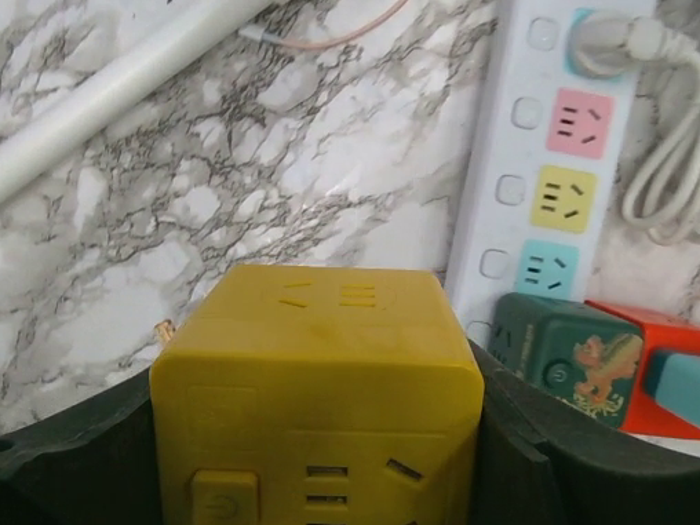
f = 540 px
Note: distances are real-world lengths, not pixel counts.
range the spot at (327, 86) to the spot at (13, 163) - 7.6 in.
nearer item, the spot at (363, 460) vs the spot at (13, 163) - The spot at (363, 460).
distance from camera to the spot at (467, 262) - 11.9 in.
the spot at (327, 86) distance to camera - 13.1 in.
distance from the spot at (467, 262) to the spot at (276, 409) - 9.0 in.
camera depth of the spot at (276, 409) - 3.6 in.
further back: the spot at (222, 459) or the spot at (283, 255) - The spot at (283, 255).
